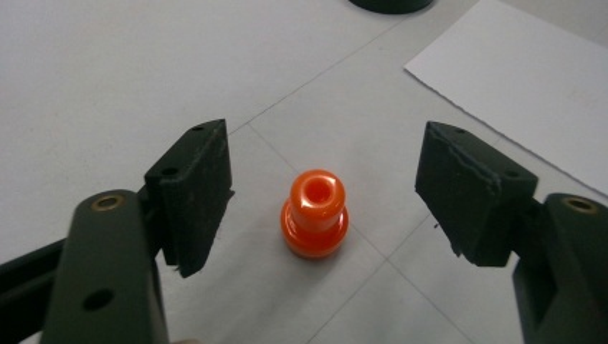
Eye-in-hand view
the point at (590, 42) depth = 0.190 metres
the point at (72, 187) distance from lens = 0.137 metres
distance camera to the small orange peg at pixel (313, 212) = 0.098 metres
the point at (270, 20) minus the point at (102, 106) depth = 0.036 metres
the point at (327, 86) depth estimate = 0.168 metres
the point at (327, 86)–the small orange peg at pixel (313, 212) distance = 0.092 metres
